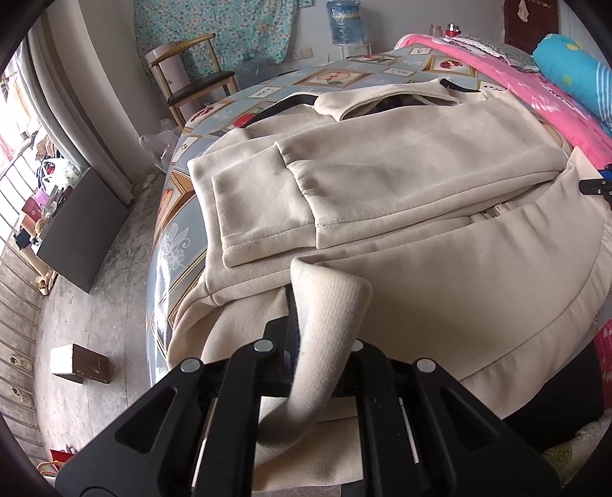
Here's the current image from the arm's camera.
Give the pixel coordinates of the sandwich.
I don't see the sandwich anywhere in the frame.
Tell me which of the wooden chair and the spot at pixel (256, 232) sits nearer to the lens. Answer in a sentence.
That would be the spot at pixel (256, 232).
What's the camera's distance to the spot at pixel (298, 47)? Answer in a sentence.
I'd estimate 137.7 cm.
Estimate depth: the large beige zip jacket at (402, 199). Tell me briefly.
About 14.8 cm from the camera.
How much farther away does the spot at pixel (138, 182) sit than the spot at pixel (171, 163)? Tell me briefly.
Roughly 93.3 cm farther from the camera.
